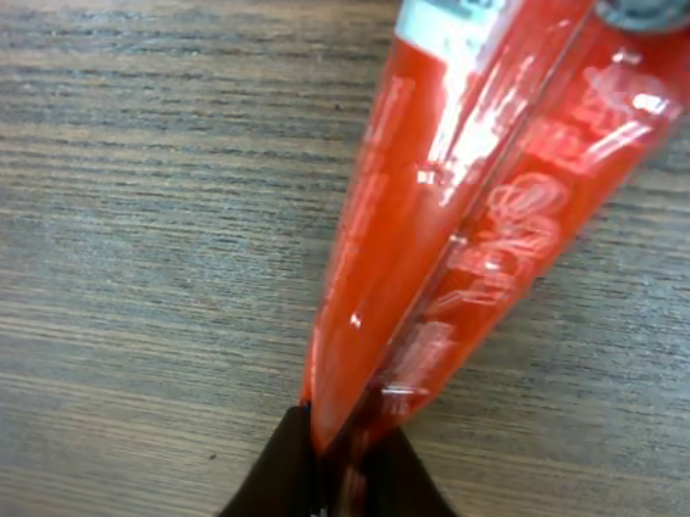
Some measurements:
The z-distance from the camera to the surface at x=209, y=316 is 9.0 cm.
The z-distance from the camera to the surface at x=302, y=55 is 6.0 cm.
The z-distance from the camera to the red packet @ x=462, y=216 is 6.3 cm.
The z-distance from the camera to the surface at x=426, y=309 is 7.2 cm.
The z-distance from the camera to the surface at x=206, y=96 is 6.5 cm.
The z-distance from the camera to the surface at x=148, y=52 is 6.3 cm.
